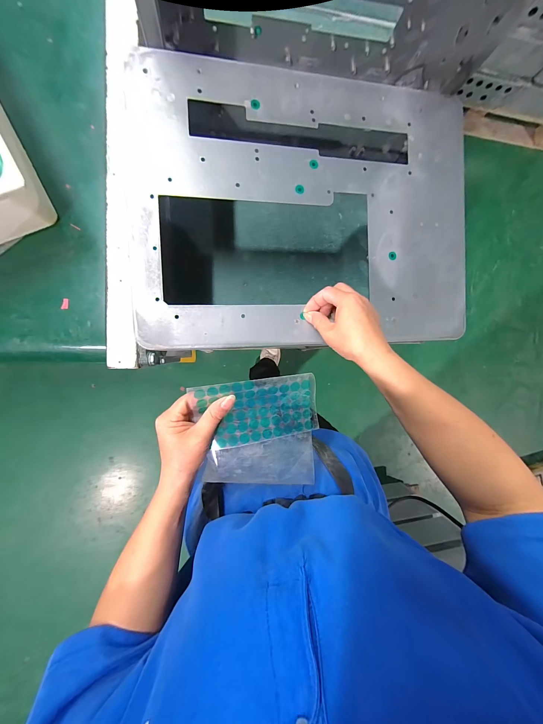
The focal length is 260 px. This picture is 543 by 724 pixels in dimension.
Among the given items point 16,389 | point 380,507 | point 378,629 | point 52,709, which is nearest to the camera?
point 378,629

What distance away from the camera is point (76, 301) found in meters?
0.418

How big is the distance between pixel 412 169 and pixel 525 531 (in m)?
0.436

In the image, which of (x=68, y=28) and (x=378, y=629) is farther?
(x=68, y=28)

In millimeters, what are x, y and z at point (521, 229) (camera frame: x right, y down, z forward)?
(1308, -692, 1380)

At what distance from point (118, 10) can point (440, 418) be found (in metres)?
0.739

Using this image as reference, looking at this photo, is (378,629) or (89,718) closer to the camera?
(378,629)

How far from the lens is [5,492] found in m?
1.161

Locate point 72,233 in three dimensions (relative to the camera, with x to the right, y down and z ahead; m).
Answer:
(-0.310, -0.201, 0.411)

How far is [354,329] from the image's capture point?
27.9 cm

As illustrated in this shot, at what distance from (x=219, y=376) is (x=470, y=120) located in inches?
65.88

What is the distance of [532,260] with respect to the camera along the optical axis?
4.633 feet

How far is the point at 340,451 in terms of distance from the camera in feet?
1.434

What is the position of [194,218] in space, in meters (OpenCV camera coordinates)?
(-0.129, -0.241, 0.441)

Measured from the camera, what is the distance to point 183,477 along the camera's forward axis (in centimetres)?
27.0

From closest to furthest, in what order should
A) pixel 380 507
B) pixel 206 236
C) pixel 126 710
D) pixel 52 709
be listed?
pixel 126 710
pixel 52 709
pixel 380 507
pixel 206 236

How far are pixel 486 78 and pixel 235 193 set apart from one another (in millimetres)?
1517

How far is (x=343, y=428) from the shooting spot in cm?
137.5

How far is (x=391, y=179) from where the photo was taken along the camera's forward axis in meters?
0.363

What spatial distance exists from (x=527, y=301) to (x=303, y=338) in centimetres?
166.8

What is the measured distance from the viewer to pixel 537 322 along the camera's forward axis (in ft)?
4.534

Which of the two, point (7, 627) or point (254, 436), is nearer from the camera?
point (254, 436)

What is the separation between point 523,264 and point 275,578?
194.2cm
